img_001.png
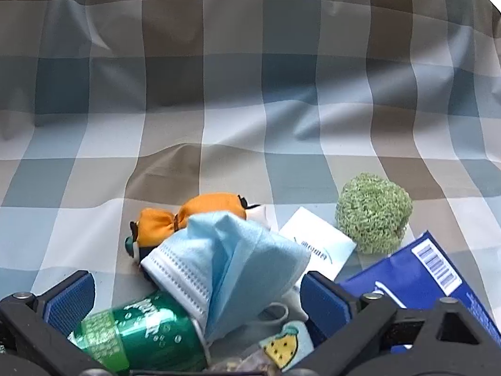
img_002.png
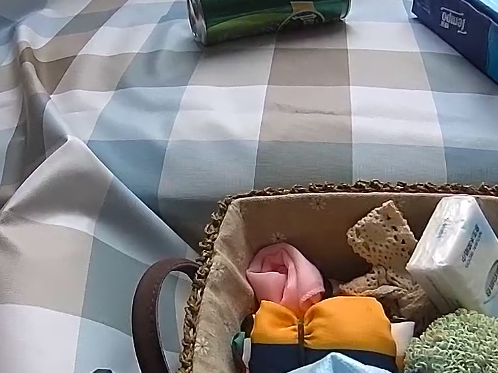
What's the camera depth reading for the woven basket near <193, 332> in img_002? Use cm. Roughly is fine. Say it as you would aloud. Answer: twenty-four centimetres
